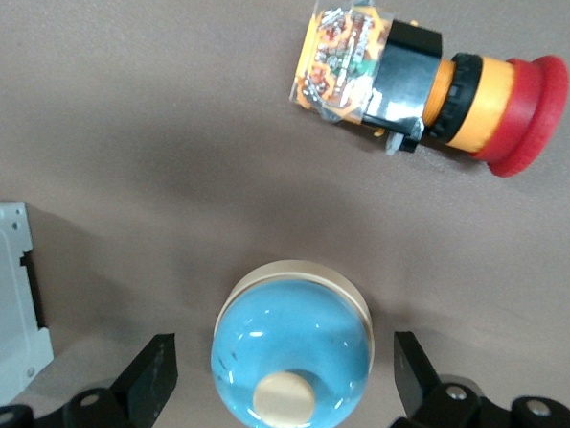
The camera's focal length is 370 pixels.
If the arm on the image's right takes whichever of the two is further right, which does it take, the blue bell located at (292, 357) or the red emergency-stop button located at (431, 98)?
the red emergency-stop button
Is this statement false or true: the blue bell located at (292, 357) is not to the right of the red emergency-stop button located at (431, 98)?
true
